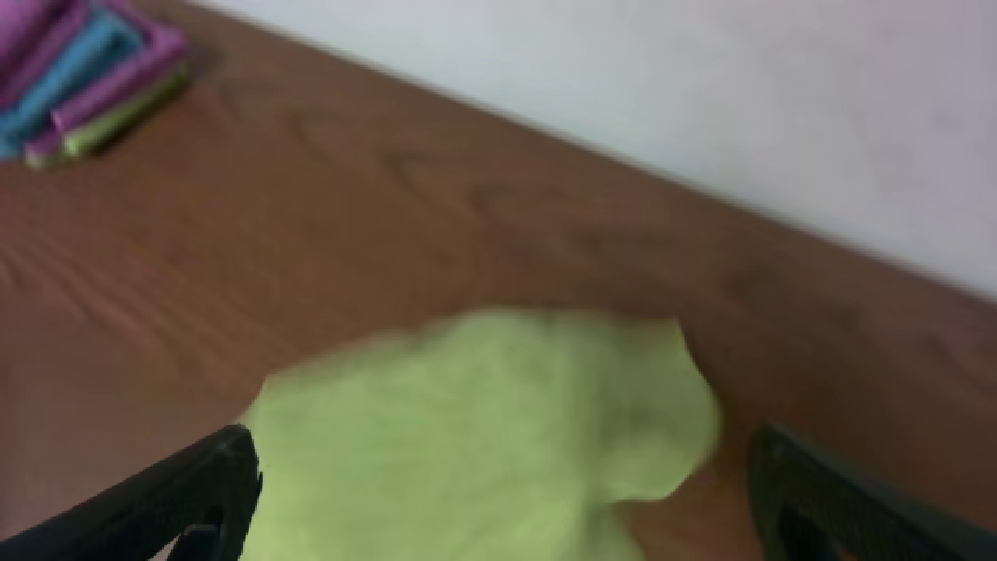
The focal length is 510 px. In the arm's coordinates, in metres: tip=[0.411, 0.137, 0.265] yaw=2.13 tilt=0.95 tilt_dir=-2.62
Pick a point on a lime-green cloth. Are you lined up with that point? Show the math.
Lime-green cloth: at (458, 441)
Spot straight below the gripper: (475, 539)
Offset right in the picture ≈ -0.013 m
Offset up in the picture ≈ 0.062 m
Picture right, in the arm's axes = (cos(yaw), sin(yaw)) = (cos(2.13), sin(2.13)) = (-0.531, 0.848)
Picture up, in the arm's axes = (-sin(yaw), cos(yaw)) = (-0.848, -0.531)
Move = offset right × picture right + offset up × picture up = -0.013 × (-0.531, 0.848) + 0.062 × (-0.848, -0.531) = (-0.046, -0.044) m
Target = tip + move = (0.411, 0.137) + (-0.046, -0.044) = (0.365, 0.093) m
Distance to move = √((-0.046)² + (-0.044)²) = 0.064 m
Lined up (within 0.02 m)? 0.064 ≥ 0.02, so no
